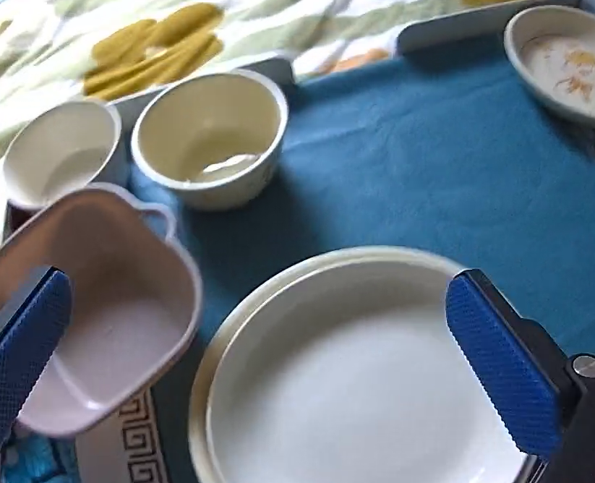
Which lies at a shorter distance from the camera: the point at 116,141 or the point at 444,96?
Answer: The point at 116,141
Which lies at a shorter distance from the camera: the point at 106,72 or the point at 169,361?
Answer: The point at 169,361
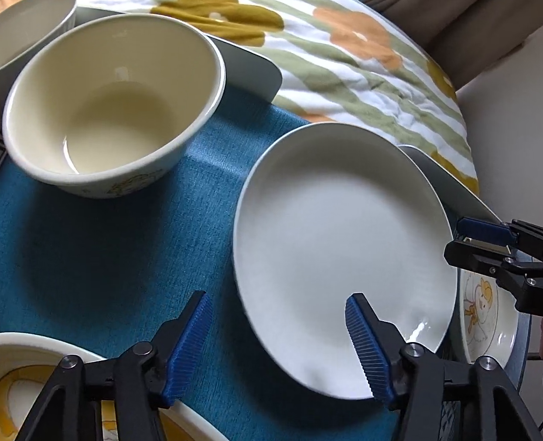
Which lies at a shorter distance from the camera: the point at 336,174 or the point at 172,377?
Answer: The point at 172,377
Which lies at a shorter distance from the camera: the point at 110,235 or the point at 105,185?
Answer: The point at 105,185
